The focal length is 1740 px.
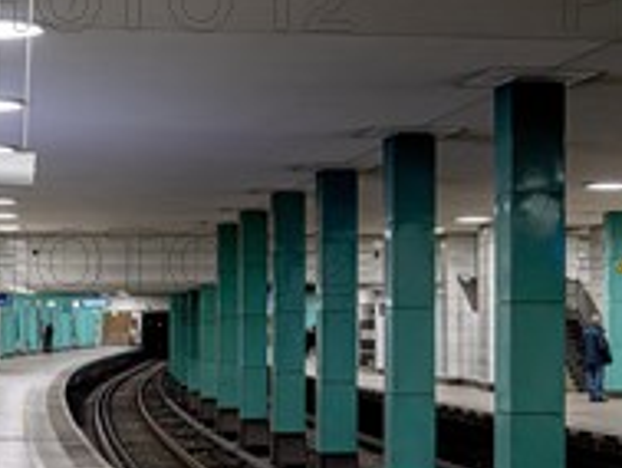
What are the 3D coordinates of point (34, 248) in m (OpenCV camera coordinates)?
(-7.95, 0.43, 49.71)

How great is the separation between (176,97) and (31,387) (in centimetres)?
2977

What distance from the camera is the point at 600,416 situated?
109 ft

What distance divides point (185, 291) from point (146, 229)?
17272mm

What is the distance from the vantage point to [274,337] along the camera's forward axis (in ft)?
98.5

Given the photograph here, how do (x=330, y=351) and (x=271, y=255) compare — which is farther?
(x=271, y=255)

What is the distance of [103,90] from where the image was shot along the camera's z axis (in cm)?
1771

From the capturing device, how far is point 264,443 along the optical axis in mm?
35614

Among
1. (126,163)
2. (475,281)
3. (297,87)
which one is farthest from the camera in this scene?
(475,281)

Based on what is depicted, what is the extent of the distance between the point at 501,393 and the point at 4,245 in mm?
33509

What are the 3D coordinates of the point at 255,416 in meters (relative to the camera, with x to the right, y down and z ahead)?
(-1.16, 3.75, 35.78)

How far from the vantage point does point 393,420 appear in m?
21.9

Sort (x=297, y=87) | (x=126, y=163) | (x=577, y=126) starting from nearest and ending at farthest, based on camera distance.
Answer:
(x=297, y=87)
(x=577, y=126)
(x=126, y=163)

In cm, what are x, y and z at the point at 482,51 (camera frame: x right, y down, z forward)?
(149, -159, 1522)

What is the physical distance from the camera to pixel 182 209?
36.6 meters

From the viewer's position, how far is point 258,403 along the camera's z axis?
35879 millimetres

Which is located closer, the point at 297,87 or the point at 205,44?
the point at 205,44

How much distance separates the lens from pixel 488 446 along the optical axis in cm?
3310

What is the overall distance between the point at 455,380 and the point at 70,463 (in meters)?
26.4

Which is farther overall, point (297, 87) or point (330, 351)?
point (330, 351)

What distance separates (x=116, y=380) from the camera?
236ft

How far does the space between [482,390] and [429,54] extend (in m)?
29.5

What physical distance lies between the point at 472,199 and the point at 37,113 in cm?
1527
